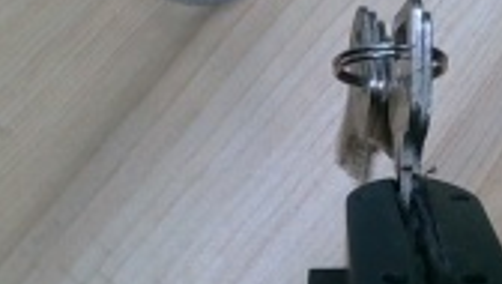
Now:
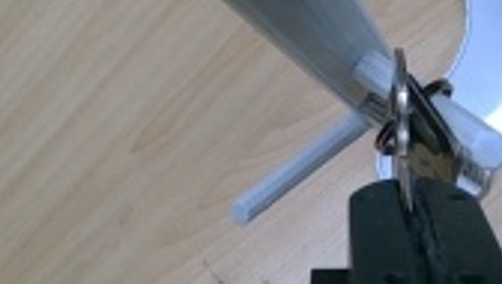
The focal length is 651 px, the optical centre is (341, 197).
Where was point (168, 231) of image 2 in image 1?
out of view
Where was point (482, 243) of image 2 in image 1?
on the gripper
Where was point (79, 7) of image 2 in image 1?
out of view
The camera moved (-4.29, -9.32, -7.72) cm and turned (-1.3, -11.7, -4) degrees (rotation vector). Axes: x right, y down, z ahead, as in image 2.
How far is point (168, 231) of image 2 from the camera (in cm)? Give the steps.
In image 1: out of view, so can't triangulate
Depth ≈ 36.6 cm
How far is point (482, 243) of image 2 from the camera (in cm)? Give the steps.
In image 1: it moves with the camera, so can't triangulate
Depth ≈ 8.7 cm
